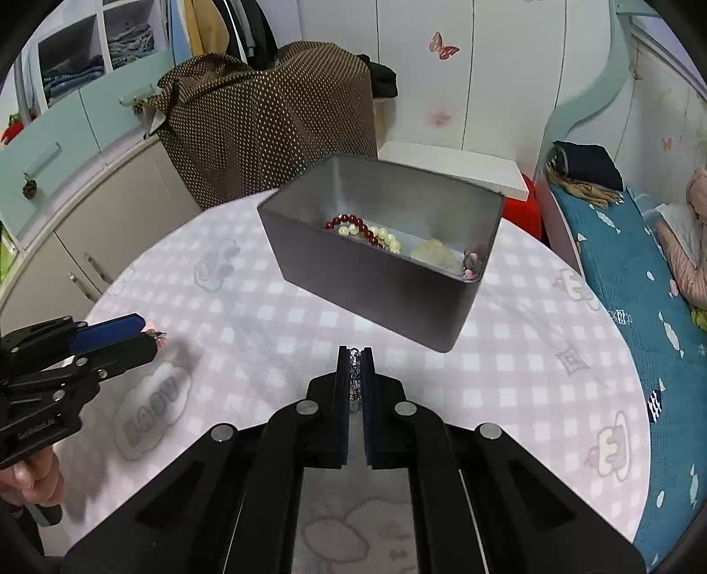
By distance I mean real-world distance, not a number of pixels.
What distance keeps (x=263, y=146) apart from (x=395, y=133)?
2.775 ft

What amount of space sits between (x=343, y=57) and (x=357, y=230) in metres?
0.772

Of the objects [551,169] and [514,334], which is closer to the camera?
[514,334]

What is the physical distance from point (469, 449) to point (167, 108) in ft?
3.072

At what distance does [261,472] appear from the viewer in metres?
0.051

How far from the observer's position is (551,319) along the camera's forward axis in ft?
0.544

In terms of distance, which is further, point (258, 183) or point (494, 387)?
point (258, 183)

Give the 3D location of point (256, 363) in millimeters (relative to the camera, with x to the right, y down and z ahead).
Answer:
(-65, 51, 169)

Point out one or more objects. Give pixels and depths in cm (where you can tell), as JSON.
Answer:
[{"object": "silver chain", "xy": [354, 375]}, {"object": "cream bead bracelet", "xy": [384, 236]}, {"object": "dark red bead bracelet", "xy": [354, 220]}, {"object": "grey metal box", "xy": [366, 283], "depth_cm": 15.4}]

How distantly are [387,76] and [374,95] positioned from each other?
10.4 centimetres

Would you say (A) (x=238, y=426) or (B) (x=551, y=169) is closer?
(A) (x=238, y=426)

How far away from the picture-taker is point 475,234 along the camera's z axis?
19.0 centimetres

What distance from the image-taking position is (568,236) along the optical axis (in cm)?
67.1

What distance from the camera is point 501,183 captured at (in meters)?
0.870

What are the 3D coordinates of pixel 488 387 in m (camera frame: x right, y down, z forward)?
(0.083, 0.061, 0.144)

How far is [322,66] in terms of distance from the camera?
1.773 ft

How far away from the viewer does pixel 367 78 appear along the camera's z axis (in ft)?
2.239

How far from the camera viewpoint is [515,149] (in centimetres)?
96.6
